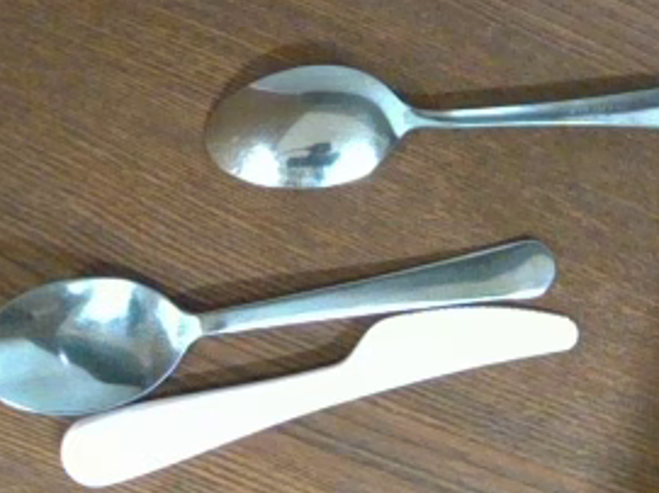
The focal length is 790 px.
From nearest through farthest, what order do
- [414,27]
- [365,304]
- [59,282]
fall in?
1. [59,282]
2. [365,304]
3. [414,27]

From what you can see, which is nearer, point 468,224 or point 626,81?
point 468,224

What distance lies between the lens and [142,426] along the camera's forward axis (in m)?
0.24

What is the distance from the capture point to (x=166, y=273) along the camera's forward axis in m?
0.26

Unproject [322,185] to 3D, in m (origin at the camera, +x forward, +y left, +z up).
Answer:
(0.268, 0.003, 0.020)

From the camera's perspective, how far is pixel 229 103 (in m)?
0.27

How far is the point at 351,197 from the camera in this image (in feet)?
0.89

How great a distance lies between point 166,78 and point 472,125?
0.11m

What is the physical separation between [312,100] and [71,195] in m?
0.09

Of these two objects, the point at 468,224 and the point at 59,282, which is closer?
the point at 59,282

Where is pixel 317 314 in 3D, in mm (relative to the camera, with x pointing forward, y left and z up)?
(260, 5, -22)

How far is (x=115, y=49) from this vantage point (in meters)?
0.27

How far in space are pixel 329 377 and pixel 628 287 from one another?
11.1 cm

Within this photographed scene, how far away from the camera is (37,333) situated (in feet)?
0.76

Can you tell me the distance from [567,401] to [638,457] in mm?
31

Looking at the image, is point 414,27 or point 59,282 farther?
point 414,27

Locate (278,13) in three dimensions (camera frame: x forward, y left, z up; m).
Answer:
(0.278, 0.018, 0.081)

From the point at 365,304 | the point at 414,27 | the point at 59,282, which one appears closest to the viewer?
the point at 59,282

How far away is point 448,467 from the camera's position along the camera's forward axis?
26.2 cm

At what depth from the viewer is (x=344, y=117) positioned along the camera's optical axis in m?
0.27

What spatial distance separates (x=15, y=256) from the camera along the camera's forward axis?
247 millimetres

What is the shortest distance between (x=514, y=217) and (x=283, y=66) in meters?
0.10

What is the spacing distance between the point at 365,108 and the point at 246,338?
3.45 inches
